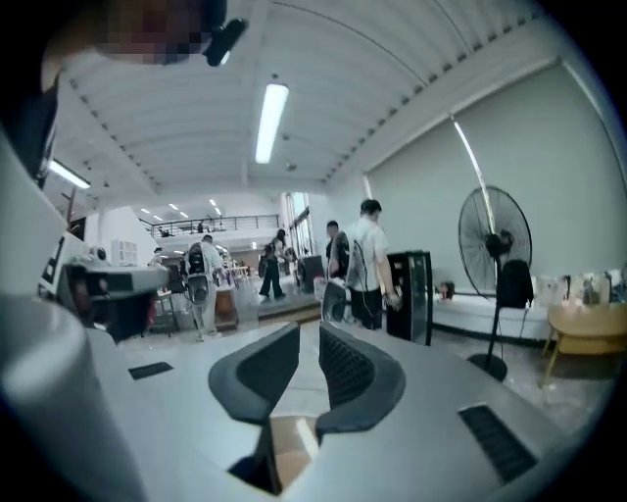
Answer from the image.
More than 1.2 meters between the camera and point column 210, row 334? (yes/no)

Yes

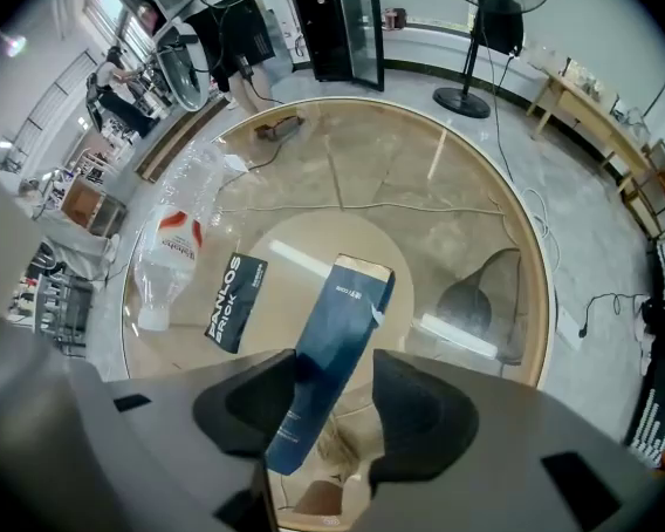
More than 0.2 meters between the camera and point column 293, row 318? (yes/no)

Yes

